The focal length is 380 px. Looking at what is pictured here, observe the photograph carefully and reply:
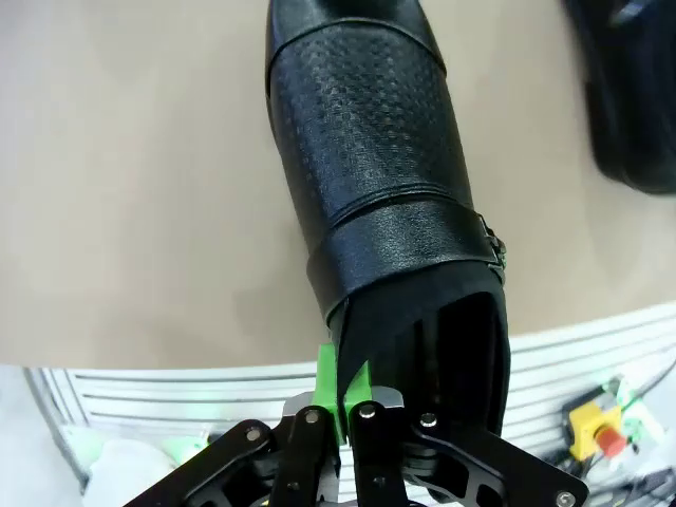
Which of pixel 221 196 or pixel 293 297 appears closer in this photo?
pixel 221 196

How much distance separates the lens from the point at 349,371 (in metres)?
0.114

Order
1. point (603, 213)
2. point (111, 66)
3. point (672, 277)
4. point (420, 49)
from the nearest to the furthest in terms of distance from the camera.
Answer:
point (420, 49), point (111, 66), point (603, 213), point (672, 277)

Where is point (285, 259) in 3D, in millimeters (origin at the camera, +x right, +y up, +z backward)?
(-33, 0, -231)

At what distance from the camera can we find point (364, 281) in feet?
0.369

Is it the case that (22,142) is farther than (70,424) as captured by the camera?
No

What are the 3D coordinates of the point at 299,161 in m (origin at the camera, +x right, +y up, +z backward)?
(-0.014, 0.035, -0.134)

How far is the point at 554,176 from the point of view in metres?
0.225

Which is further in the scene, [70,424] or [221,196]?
[70,424]

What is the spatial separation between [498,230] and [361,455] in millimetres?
189

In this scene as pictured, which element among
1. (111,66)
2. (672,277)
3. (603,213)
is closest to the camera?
(111,66)

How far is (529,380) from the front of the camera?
0.442 m

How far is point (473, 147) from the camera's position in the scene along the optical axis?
0.712 ft

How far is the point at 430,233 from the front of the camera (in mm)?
113

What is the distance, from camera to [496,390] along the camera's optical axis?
12.9cm

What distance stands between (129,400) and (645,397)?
75.3 cm

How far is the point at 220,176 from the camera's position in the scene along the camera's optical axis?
0.701ft

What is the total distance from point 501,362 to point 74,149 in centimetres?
26.4

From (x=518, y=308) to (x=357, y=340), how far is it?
0.613ft

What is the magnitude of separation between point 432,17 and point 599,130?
0.133 metres

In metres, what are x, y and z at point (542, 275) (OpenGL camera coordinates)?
(0.144, -0.011, -0.247)

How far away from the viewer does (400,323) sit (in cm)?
11.0

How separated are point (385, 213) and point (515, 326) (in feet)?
0.633
